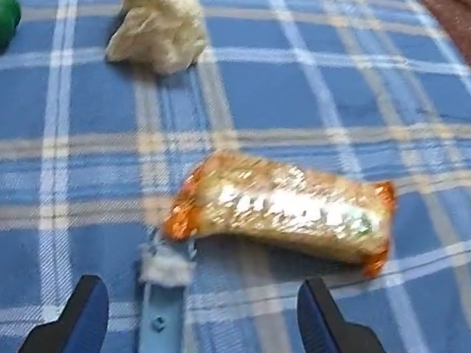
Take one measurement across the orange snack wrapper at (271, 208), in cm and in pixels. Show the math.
True size ~ 9.8 cm
Edge pixels: (180, 190), (390, 232)
Size in the image = sqrt((390 - 180)**2 + (232 - 190)**2) = 214 px
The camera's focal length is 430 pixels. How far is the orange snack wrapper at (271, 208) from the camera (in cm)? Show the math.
Depth = focal length * true size / size in the image = 430 * 9.8 / 214 = 19.7 cm
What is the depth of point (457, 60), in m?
0.321
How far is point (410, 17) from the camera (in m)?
0.343
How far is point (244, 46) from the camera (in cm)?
27.0
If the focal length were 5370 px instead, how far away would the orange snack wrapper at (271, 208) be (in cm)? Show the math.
Depth = focal length * true size / size in the image = 5370 * 9.8 / 214 = 245.9 cm
